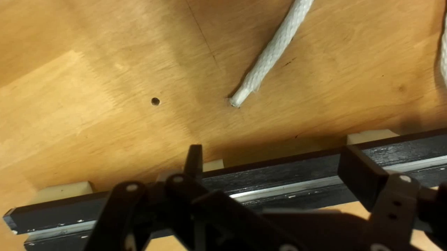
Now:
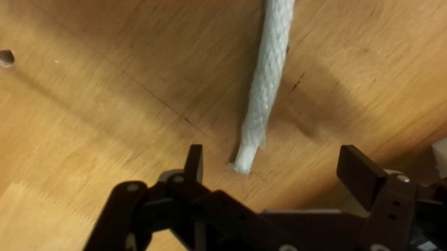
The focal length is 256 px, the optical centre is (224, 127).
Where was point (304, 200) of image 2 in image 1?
[262, 143]
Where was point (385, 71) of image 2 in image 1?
[339, 77]
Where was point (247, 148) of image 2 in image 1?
[245, 89]
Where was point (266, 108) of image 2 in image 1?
[266, 69]
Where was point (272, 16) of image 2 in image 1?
[292, 14]
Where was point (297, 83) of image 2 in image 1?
[289, 62]
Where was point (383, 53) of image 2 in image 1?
[342, 65]
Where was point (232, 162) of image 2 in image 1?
[230, 97]
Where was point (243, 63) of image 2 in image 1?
[263, 35]
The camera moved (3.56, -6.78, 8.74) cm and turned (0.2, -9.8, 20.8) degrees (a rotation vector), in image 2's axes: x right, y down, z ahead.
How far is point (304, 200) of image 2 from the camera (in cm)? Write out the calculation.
Match in image 1: (262, 143)
Lens distortion: small
Without the rotation = (262, 143) rotated by (-0.2, 9.8, -20.8) degrees = (311, 121)
Shift in y = 121 - 200 = -79 px
Pixels from centre = 121 - 127 = -6 px
Depth = (focal length * move down - pixels from centre * move ahead) / shift = (256 * (-6.78) - (-6) * 8.74) / (-79) = (-1735.68 - (-52.44)) / (-79) = -1683.24 / (-79) = 21.3 cm
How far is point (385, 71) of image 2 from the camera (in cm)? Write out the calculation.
Match in image 1: (339, 77)
Lens distortion: small
Without the rotation = (339, 77) rotated by (-0.2, 9.8, -20.8) degrees = (367, 24)
Shift in y = 24 - 71 = -47 px
Pixels from centre = 24 - 127 = -103 px
Depth = (focal length * move down - pixels from centre * move ahead) / shift = (256 * (-6.78) - (-103) * 8.74) / (-47) = (-1735.68 - (-900.22)) / (-47) = -835.46 / (-47) = 17.8 cm
